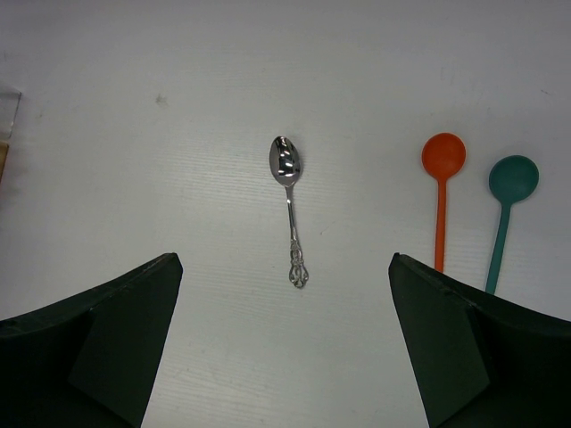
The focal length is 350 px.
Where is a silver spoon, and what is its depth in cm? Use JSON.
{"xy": [288, 192], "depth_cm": 38.9}
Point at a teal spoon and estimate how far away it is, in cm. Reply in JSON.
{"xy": [507, 205], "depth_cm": 33.2}
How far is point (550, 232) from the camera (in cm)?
32.4
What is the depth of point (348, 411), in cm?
33.9
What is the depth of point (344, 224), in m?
0.370
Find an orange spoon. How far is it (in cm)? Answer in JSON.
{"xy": [441, 192], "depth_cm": 34.8}
